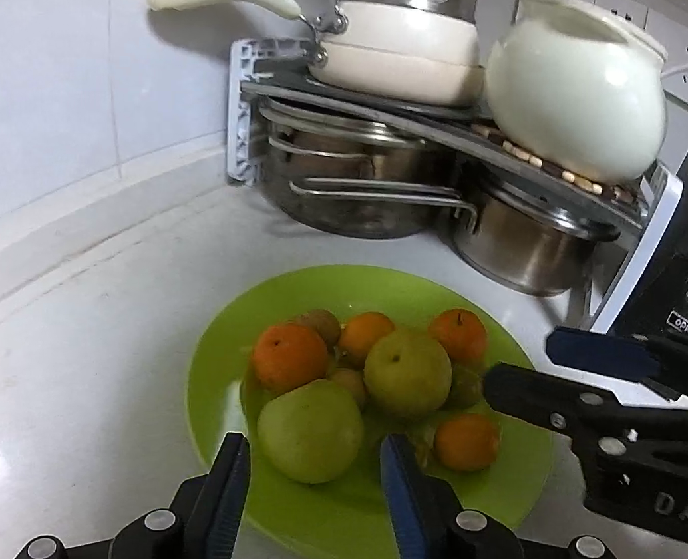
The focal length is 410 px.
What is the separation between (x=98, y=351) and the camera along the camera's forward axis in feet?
0.77

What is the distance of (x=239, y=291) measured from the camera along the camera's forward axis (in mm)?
305

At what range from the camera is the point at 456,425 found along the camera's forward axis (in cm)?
20.1

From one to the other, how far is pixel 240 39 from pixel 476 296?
0.35m

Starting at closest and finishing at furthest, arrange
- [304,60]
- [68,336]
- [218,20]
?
[68,336]
[218,20]
[304,60]

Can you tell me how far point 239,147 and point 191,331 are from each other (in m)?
0.23

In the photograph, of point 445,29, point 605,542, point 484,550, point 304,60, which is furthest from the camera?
point 304,60

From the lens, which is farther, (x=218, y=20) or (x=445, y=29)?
(x=218, y=20)

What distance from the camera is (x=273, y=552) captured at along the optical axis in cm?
15.7

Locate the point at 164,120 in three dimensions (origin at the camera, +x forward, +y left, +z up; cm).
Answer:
(35.6, 17.2, 16.3)

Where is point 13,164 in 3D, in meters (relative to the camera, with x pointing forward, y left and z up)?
(0.238, 0.258, 0.105)

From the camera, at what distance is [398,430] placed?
0.721 ft

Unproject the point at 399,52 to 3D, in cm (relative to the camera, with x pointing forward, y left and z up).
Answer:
(30.3, -4.9, 19.2)

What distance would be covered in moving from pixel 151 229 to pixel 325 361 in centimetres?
24.1

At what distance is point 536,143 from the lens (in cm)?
26.6

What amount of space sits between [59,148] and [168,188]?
0.13m

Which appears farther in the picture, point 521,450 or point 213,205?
point 213,205

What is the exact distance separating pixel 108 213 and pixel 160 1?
7.80 inches

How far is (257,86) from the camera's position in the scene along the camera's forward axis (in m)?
0.36

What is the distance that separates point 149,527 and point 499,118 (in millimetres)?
325

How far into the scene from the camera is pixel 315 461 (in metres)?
0.17

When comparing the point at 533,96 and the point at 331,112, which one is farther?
the point at 331,112

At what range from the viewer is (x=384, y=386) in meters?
0.20
